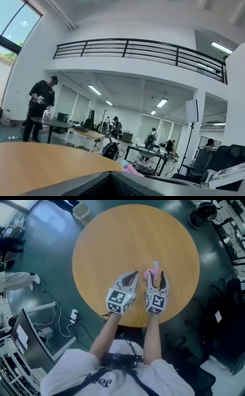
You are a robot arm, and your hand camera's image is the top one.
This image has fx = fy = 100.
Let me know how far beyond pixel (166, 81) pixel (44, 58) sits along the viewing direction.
Something like 2 feet.
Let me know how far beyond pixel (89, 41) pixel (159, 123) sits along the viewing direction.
Something like 4 feet.
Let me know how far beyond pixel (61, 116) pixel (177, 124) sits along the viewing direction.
Something like 2 feet.
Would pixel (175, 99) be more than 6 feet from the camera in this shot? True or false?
True.
